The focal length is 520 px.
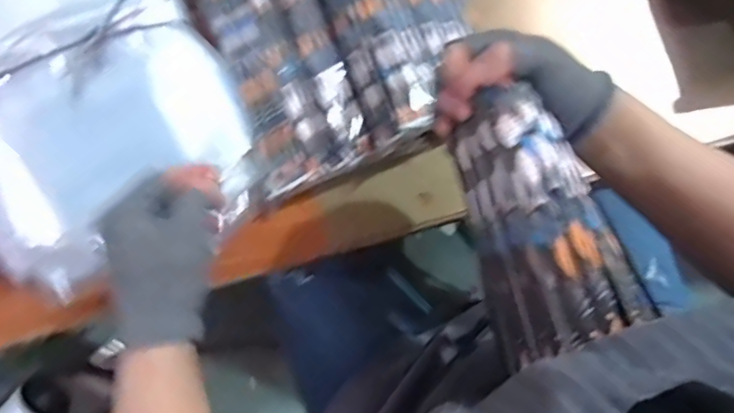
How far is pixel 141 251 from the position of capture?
342 millimetres

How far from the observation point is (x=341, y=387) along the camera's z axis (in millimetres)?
529

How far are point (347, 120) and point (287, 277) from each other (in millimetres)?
169

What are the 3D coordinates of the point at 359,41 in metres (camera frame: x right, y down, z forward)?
(-0.007, -0.160, 0.497)

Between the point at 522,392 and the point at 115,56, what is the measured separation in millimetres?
447

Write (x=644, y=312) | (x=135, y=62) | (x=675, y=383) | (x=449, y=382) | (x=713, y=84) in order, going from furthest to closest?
(x=713, y=84) > (x=135, y=62) > (x=449, y=382) > (x=644, y=312) > (x=675, y=383)

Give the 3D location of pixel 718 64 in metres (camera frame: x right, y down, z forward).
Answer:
(0.388, -0.157, 0.545)

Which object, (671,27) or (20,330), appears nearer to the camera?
(20,330)

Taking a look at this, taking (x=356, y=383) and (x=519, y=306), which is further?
(x=356, y=383)

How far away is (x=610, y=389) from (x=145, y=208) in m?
0.295

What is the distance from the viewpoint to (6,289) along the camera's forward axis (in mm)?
512

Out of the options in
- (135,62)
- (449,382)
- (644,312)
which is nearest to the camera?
(644,312)

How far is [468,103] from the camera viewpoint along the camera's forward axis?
1.108 feet

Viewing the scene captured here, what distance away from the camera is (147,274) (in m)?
0.338

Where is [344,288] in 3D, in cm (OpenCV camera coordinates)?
(-2.1, 8.1, 53.0)

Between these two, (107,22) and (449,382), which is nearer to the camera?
(449,382)

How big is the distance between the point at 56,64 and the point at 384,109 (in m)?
0.303

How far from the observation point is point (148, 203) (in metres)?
0.360

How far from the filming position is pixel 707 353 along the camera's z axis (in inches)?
9.71

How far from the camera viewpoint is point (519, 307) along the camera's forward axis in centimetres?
33.1

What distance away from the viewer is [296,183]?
1.637 feet

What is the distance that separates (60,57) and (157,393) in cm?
33.6
